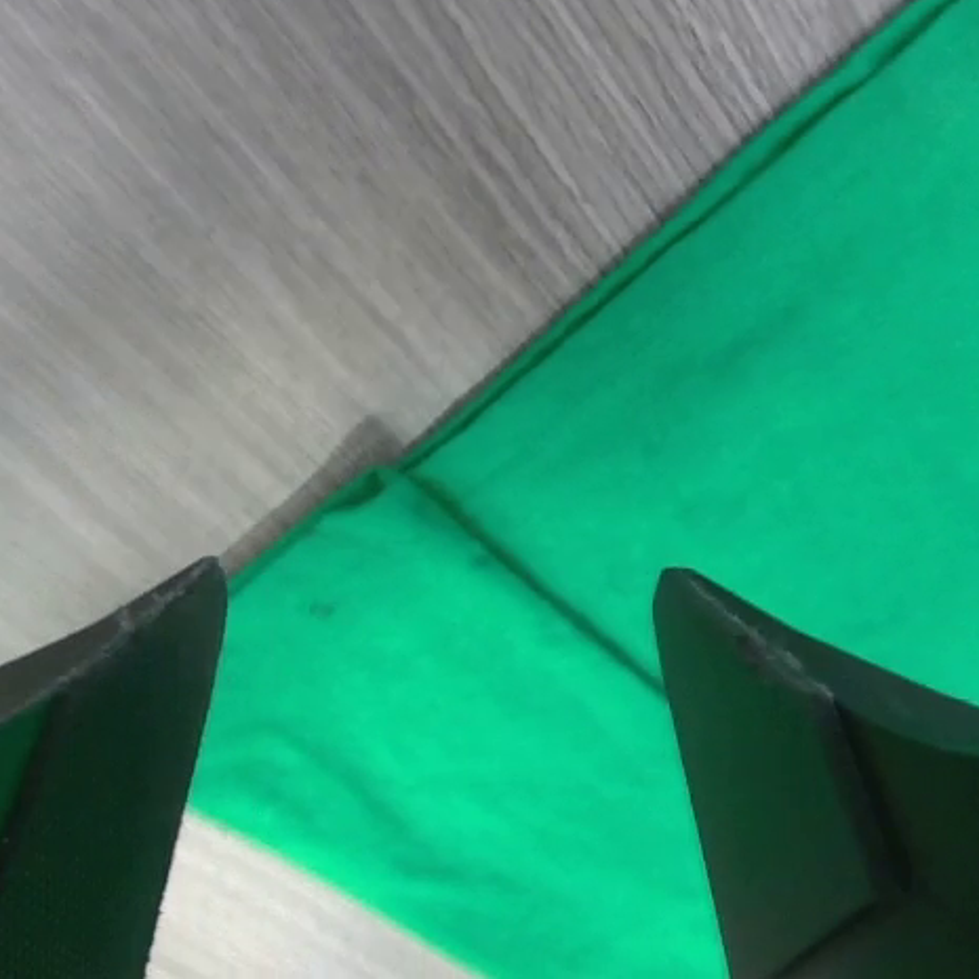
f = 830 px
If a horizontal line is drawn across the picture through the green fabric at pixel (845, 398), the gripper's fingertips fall below it.
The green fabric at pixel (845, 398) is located 111 mm from the end effector's fingertips.
